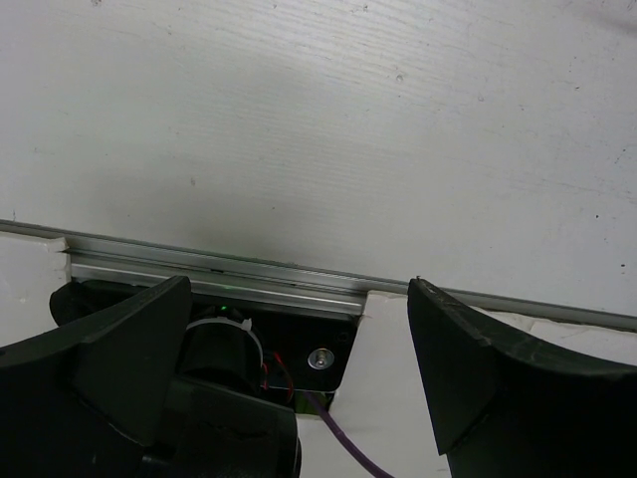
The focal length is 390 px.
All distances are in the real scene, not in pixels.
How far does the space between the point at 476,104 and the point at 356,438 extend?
28.9cm

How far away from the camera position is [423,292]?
0.423 feet

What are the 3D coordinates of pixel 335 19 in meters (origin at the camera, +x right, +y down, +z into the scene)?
(0.014, -0.125, 0.217)

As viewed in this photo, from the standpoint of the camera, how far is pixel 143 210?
0.250 metres

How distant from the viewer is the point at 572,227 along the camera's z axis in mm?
285

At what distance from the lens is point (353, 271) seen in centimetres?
28.3

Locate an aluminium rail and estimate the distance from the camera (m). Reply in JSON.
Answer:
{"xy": [300, 274], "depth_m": 0.281}

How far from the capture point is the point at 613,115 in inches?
10.02

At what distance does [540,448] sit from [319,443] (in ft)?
1.038

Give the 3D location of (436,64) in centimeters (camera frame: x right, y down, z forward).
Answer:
(7.5, -10.7, 23.2)

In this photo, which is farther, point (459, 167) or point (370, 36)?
point (459, 167)

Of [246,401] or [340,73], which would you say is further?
[340,73]

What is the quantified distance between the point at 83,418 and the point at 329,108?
0.667 feet

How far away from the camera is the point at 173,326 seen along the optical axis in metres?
0.132

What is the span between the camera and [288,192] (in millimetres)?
254

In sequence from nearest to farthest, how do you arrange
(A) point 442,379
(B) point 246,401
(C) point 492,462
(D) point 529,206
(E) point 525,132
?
(C) point 492,462 → (A) point 442,379 → (B) point 246,401 → (E) point 525,132 → (D) point 529,206

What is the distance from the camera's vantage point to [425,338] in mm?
126

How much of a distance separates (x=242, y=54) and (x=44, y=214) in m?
0.160
